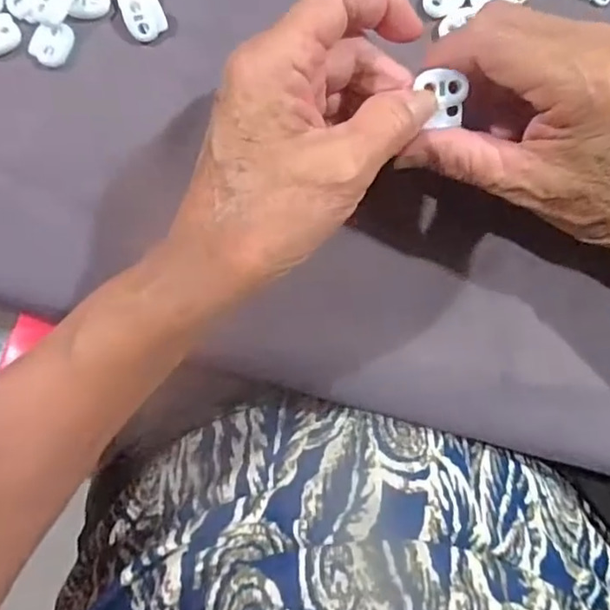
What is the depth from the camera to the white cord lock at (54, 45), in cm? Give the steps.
Edges: (28, 45), (74, 45)
Physical size across the view ≈ 2.2 cm
Size in pixels = 74 − 28 = 46 px
Focal length ≈ 560 px
Depth = focal length × physical size ÷ size in pixels = 560 × 2.2 ÷ 46 = 26.8 cm
